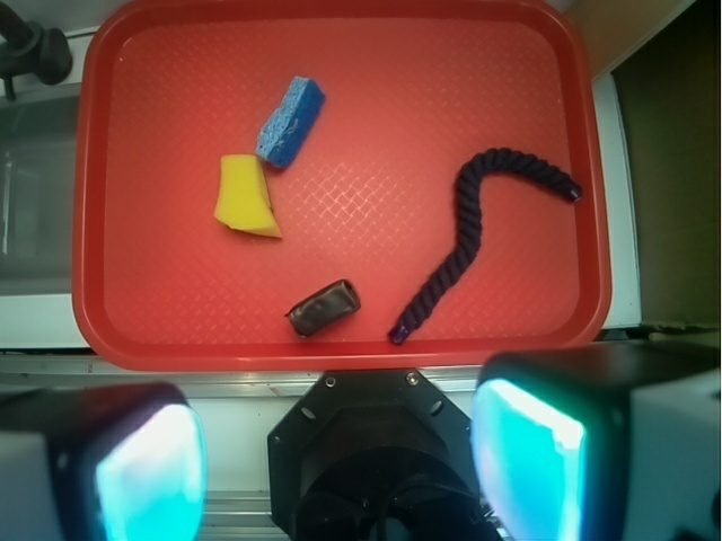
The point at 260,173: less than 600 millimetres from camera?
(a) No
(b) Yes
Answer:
b
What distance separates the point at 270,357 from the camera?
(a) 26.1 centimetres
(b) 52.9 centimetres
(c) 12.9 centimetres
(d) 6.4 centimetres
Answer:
a
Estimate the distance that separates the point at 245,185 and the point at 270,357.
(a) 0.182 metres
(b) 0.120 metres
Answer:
b
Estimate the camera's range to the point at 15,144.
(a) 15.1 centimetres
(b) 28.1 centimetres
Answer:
b
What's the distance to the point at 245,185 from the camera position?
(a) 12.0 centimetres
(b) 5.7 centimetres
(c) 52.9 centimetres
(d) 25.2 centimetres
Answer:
d
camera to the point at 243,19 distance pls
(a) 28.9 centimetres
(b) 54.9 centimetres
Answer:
a
